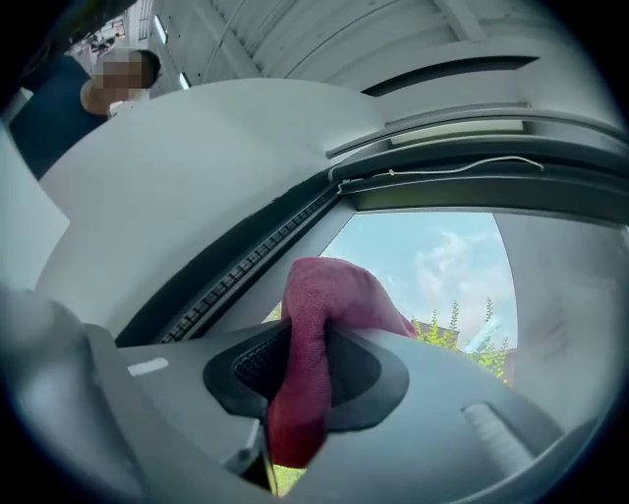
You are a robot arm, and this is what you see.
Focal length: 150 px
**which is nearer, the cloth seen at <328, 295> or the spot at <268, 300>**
Comparing the cloth seen at <328, 295> with the spot at <268, 300>, the nearer to the camera is the cloth seen at <328, 295>.

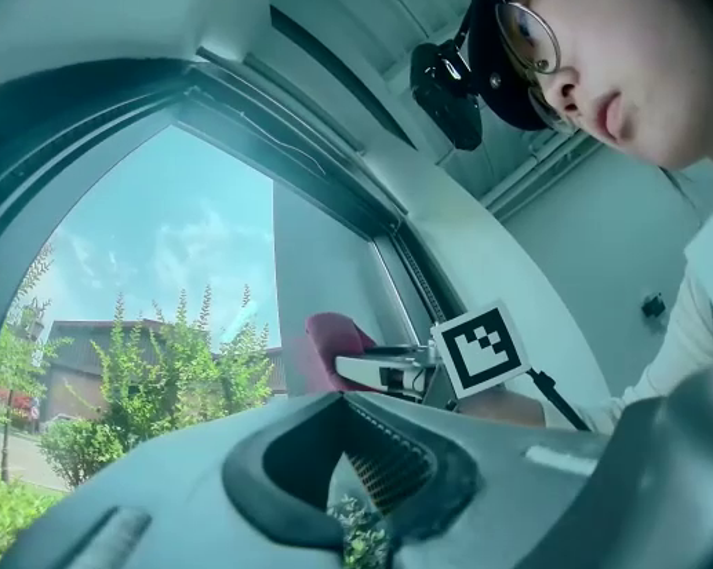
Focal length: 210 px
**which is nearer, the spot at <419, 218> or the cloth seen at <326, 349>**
Comparing the spot at <419, 218> with the cloth seen at <326, 349>, the nearer to the camera is the cloth seen at <326, 349>.

